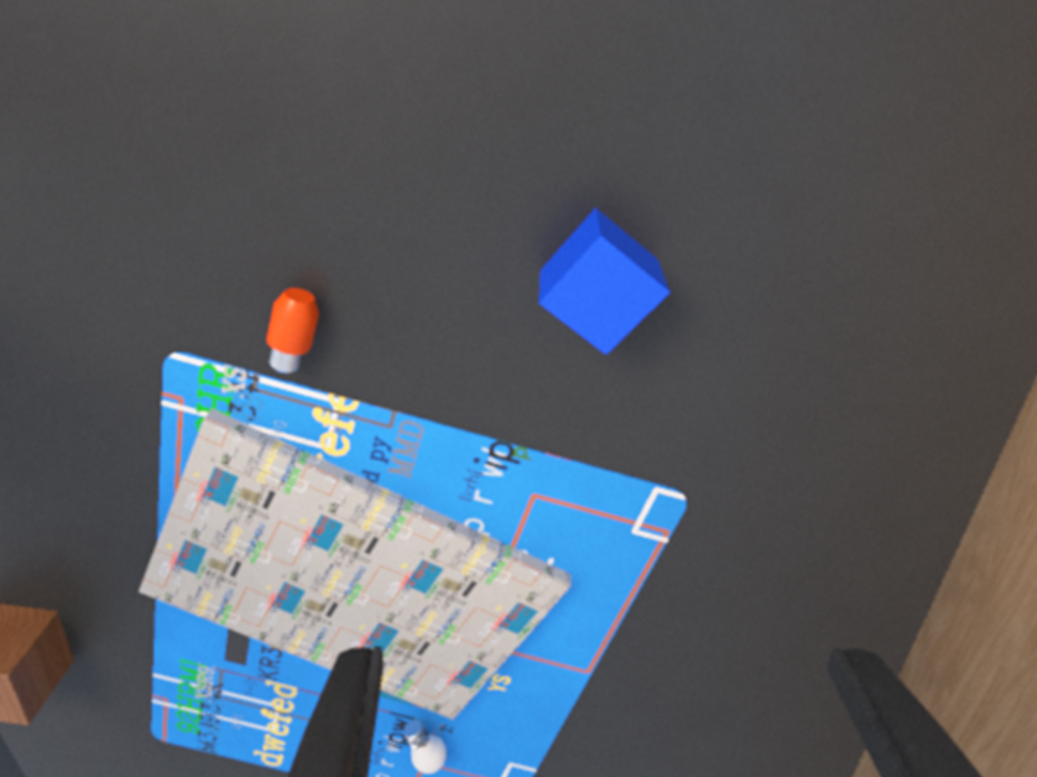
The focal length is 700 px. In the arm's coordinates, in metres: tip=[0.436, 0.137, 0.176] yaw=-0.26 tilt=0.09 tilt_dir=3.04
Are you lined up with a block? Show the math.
Block: pixel (602, 281)
Where the gripper would land: (579, 310)
Offset right in the picture ≈ 0.008 m
Offset up in the picture ≈ 0.012 m
Picture right, in the arm's axes = (cos(yaw), sin(yaw)) = (cos(-0.26), sin(-0.26)) = (0.966, -0.257)
Picture up, in the arm's axes = (-sin(yaw), cos(yaw)) = (0.257, 0.966)
Move = offset right × picture right + offset up × picture up = 0.008 × (0.966, -0.257) + 0.012 × (0.257, 0.966) = (0.011, 0.010) m
New position = tip + move = (0.436, 0.137) + (0.011, 0.010) = (0.447, 0.147) m
Distance to move = √(0.011² + 0.010²) = 0.015 m
Lined up (within 0.02 m)? 0.015 < 0.02, so yes
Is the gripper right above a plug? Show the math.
Plug: pixel (292, 328)
Where the gripper would land: (579, 310)
Offset right in the picture ≈ -0.126 m
Offset up in the picture ≈ -0.021 m
Picture right, in the arm's axes = (cos(yaw), sin(yaw)) = (cos(-0.26), sin(-0.26)) = (0.966, -0.257)
Picture up, in the arm's axes = (-sin(yaw), cos(yaw)) = (0.257, 0.966)
Move = offset right × picture right + offset up × picture up = -0.126 × (0.966, -0.257) + (-0.021) × (0.257, 0.966) = (-0.127, 0.012) m
New position = tip + move = (0.436, 0.137) + (-0.127, 0.012) = (0.309, 0.149) m
Distance to move = √((-0.127)² + 0.012²) = 0.128 m
Lined up (within 0.02 m)? 0.128 ≥ 0.02, so no
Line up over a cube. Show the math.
Cube: pixel (2, 663)
Where the gripper would land: (579, 310)
Offset right in the picture ≈ -0.332 m
Offset up in the picture ≈ -0.245 m
Picture right, in the arm's axes = (cos(yaw), sin(yaw)) = (cos(-0.26), sin(-0.26)) = (0.966, -0.257)
Picture up, in the arm's axes = (-sin(yaw), cos(yaw)) = (0.257, 0.966)
Move = offset right × picture right + offset up × picture up = -0.332 × (0.966, -0.257) + (-0.245) × (0.257, 0.966) = (-0.384, -0.151) m
New position = tip + move = (0.436, 0.137) + (-0.384, -0.151) = (0.052, -0.014) m
Distance to move = √((-0.384)² + (-0.151)²) = 0.413 m
Lined up already (within 0.02 m)? 0.413 ≥ 0.02, so no
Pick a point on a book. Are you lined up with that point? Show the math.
Book: pixel (342, 568)
Where the gripper would land: (579, 310)
Offset right in the picture ≈ -0.122 m
Offset up in the picture ≈ -0.178 m
Picture right, in the arm's axes = (cos(yaw), sin(yaw)) = (cos(-0.26), sin(-0.26)) = (0.966, -0.257)
Picture up, in the arm's axes = (-sin(yaw), cos(yaw)) = (0.257, 0.966)
Move = offset right × picture right + offset up × picture up = -0.122 × (0.966, -0.257) + (-0.178) × (0.257, 0.966) = (-0.164, -0.141) m
New position = tip + move = (0.436, 0.137) + (-0.164, -0.141) = (0.272, -0.004) m
Distance to move = √((-0.164)² + (-0.141)²) = 0.216 m
Lined up (within 0.02 m)? 0.216 ≥ 0.02, so no
